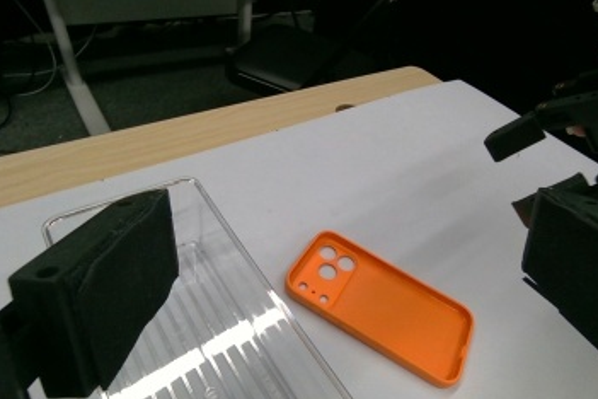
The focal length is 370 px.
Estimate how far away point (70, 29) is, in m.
1.545
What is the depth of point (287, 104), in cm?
54.1
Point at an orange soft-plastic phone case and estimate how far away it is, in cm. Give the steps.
Location: (397, 316)
Opposite edges: (300, 256), (465, 355)
Size in pixels = √((465 - 300)² + (355 - 256)²) = 192 px
Actual size ≈ 15.6 cm
Depth = focal length · actual size / size in pixels = 370 · 15.6 / 192 = 30.1 cm
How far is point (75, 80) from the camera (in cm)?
141.5
